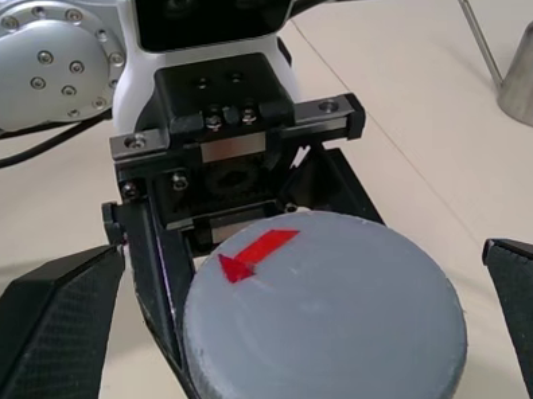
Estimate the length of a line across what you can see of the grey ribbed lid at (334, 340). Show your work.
Actual span ≈ 4.5 cm
Endpoints: (186, 340), (466, 340)
Apparent span = 466 − 186 = 280 px
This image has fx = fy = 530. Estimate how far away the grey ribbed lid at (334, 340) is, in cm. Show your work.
Distance from the camera = focal length × actual span ÷ apparent span = 530 × 4.5 ÷ 280 = 8.5 cm
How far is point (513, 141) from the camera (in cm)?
48.5
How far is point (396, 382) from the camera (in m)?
0.080
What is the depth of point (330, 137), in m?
0.159
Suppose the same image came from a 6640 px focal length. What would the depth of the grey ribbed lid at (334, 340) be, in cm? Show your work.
Distance from the camera = focal length × actual span ÷ apparent span = 6640 × 4.5 ÷ 280 = 106.7 cm
